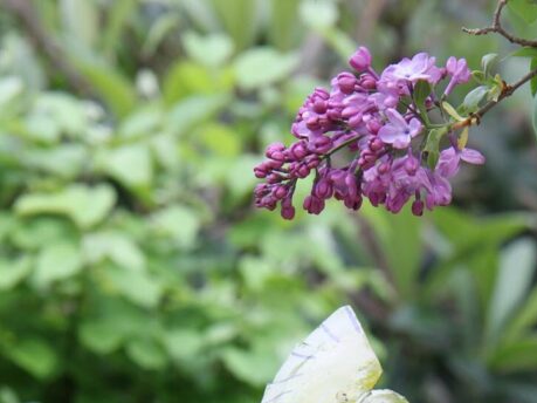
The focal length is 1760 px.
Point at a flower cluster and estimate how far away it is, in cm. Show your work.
Position in the image: (372, 138)
Endpoints: (255, 188), (468, 77)
Span in the image = sqrt((468 - 255)**2 + (188 - 77)**2) = 240 px
True span ~ 11.9 cm
Distance = focal length * true span / span in the image = 1760 * 11.9 / 240 = 87.3 cm
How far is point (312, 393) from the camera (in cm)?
91.7
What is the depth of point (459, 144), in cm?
88.9
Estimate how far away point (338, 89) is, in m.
0.87
